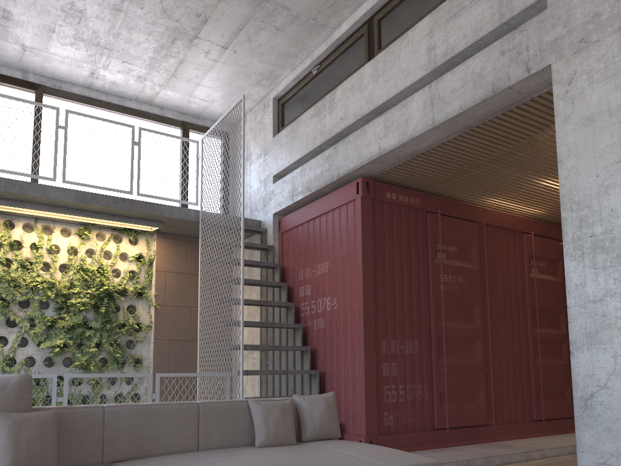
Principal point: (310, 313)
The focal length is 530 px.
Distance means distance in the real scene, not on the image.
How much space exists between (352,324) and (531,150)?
2.64m

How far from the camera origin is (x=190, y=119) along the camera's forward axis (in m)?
8.50

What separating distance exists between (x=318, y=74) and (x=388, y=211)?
217 cm

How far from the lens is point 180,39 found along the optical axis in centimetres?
659

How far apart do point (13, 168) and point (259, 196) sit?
3.31 metres

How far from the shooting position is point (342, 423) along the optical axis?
6.09 metres

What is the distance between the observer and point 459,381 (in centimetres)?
653

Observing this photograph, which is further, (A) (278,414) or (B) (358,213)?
(B) (358,213)

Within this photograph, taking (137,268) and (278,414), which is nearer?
(278,414)

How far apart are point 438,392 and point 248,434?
317 cm

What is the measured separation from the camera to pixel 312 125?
6.79 m

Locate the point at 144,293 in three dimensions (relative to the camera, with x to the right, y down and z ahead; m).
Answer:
(-2.45, -0.28, 7.82)

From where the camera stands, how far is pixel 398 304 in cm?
617

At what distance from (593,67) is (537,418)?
4.93 m

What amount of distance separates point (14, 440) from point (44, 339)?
16.0 ft

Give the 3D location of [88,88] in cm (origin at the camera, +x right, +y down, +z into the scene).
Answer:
(-321, -325, 768)

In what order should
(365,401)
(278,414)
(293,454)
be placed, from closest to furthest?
(293,454) → (278,414) → (365,401)

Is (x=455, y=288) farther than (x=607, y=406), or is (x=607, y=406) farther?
(x=455, y=288)

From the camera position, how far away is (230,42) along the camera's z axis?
667 cm

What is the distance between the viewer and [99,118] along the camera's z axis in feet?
22.1

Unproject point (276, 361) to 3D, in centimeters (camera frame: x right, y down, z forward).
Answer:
(-46, 66, 724)

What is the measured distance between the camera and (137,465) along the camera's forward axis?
3157 millimetres

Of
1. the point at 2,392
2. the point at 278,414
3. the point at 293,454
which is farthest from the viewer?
the point at 278,414
